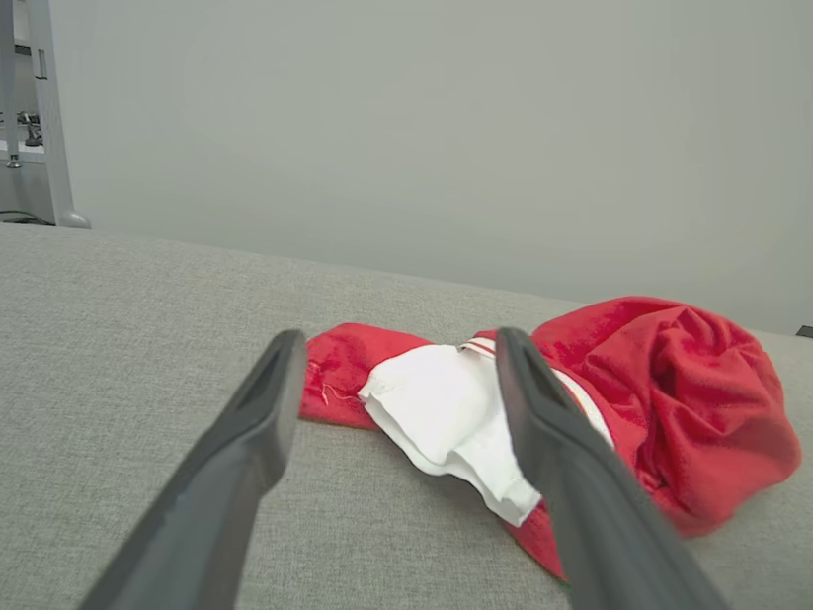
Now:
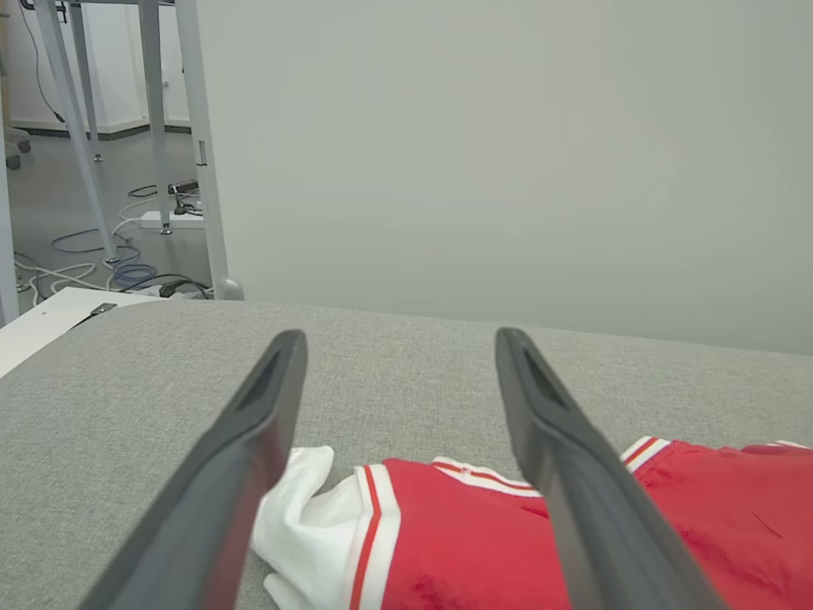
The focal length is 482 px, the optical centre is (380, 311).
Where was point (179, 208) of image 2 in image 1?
[31, 139]
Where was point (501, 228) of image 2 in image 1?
[369, 179]
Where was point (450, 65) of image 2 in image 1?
[322, 1]
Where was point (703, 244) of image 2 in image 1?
[550, 210]
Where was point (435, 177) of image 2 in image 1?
[303, 119]
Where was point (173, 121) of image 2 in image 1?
[33, 43]
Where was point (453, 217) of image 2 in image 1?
[322, 164]
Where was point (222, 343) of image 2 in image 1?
[40, 266]
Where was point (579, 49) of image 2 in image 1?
[447, 3]
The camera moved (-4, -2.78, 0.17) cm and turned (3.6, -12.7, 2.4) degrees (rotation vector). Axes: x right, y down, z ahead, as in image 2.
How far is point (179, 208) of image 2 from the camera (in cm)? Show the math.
Match in image 1: (31, 139)
Lens distortion: small
Corrected for the turn = (31, 139) rotated by (-3.6, 12.7, -2.4) degrees = (173, 201)
Shift in y = 201 − 208 = -7 px, too small to triangulate
Depth by eye ≈ 171.8 cm
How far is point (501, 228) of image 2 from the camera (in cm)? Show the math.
Match in image 1: (369, 179)
Lens distortion: small
Corrected for the turn = (369, 179) rotated by (-3.6, 12.7, -2.4) degrees = (471, 207)
Shift in x = 471 − 501 = -30 px
Pixels from centre = 471 − 380 = 91 px
Depth = (focal length × move right − pixels from centre × move ahead) / shift = (482 × (-4) − 91 × 0.17) / (-30) = (-1928 − 15.47) / (-30) = -1943.47 / (-30) = 64.8 cm
